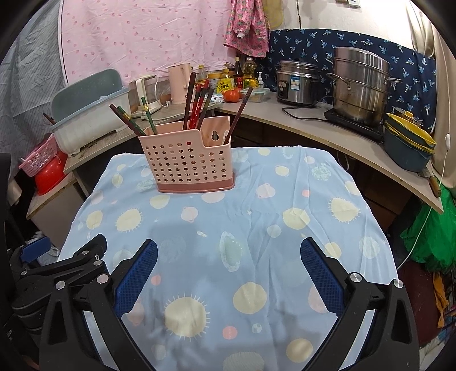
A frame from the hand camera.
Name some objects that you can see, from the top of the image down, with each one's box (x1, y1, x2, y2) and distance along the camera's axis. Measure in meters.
- cooking oil bottle: [243, 57, 257, 88], 0.946 m
- silver rice cooker: [276, 60, 321, 107], 0.739 m
- pink electric kettle: [168, 62, 192, 104], 0.791 m
- chopstick: [189, 79, 209, 129], 0.338 m
- red tomato: [223, 90, 240, 103], 0.896 m
- chopstick: [109, 104, 145, 136], 0.299 m
- pink plastic basket: [139, 116, 235, 193], 0.341 m

